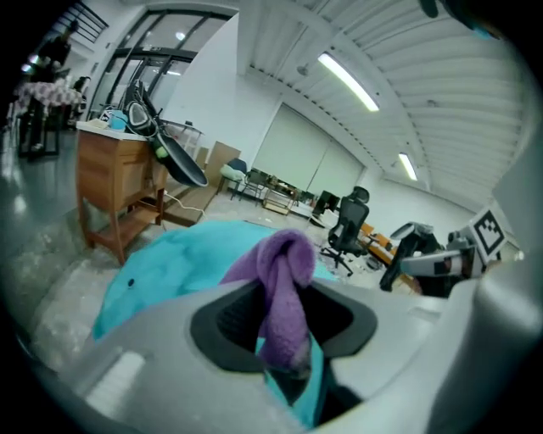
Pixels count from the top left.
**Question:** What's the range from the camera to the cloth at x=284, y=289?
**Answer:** approx. 7.3 cm

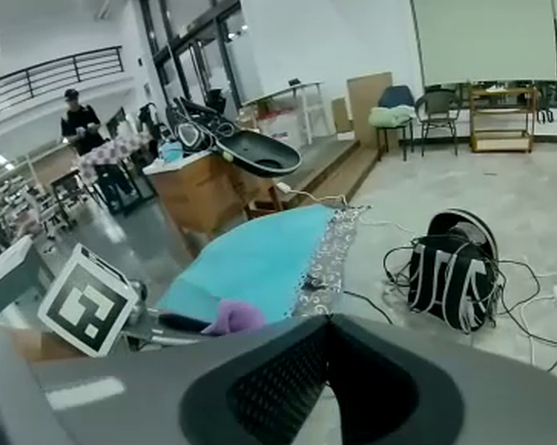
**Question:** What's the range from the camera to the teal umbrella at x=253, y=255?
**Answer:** approx. 45.0 cm

